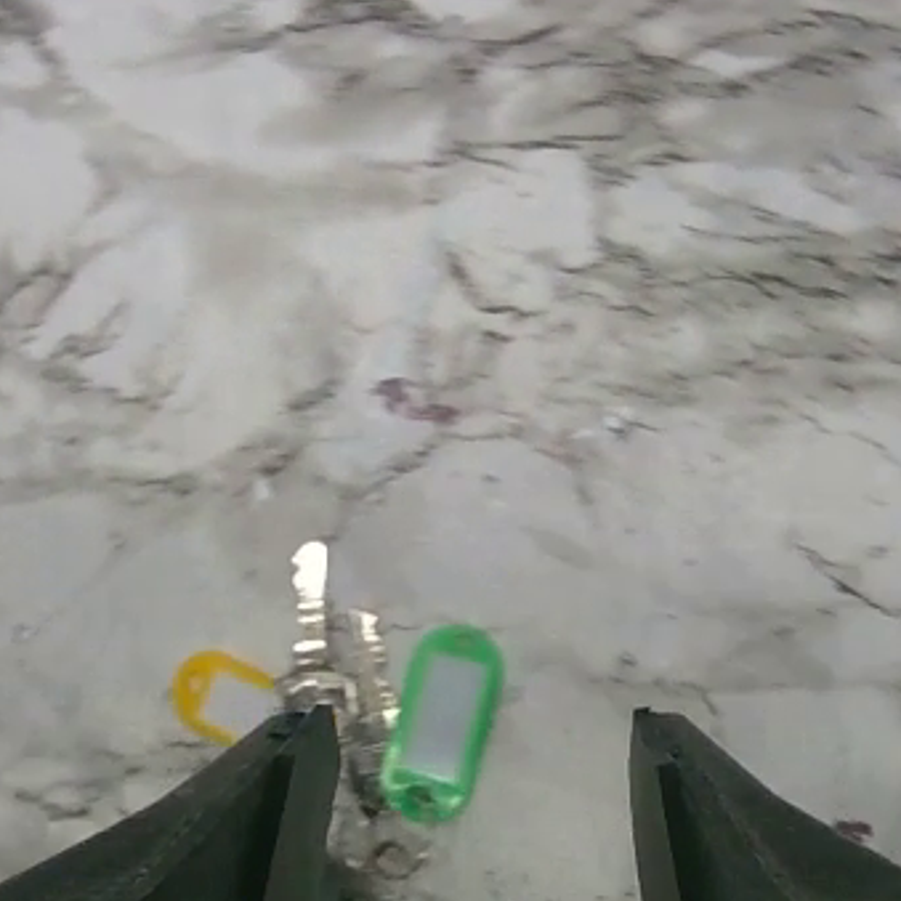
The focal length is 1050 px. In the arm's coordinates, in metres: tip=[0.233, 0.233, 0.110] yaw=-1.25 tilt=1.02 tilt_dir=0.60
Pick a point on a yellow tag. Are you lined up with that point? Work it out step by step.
Yellow tag: at (192, 684)
Going straight down, the gripper lands at: (666, 726)
Gap right in the picture ≈ -0.134 m
Gap up in the picture ≈ 0.012 m
Picture right, in the arm's axes = (cos(yaw), sin(yaw)) = (cos(-1.25), sin(-1.25)) = (0.315, -0.949)
Picture up, in the arm's axes = (-sin(yaw), cos(yaw)) = (0.949, 0.315)
Move = gap right × picture right + gap up × picture up = -0.134 × (0.315, -0.949) + 0.012 × (0.949, 0.315) = (-0.031, 0.131) m
Target = tip + move = (0.233, 0.233) + (-0.031, 0.131) = (0.202, 0.364) m
Length of the move = √((-0.031)² + 0.131²) = 0.135 m
Lined up (within 0.02 m)? 0.135 ≥ 0.02, so no
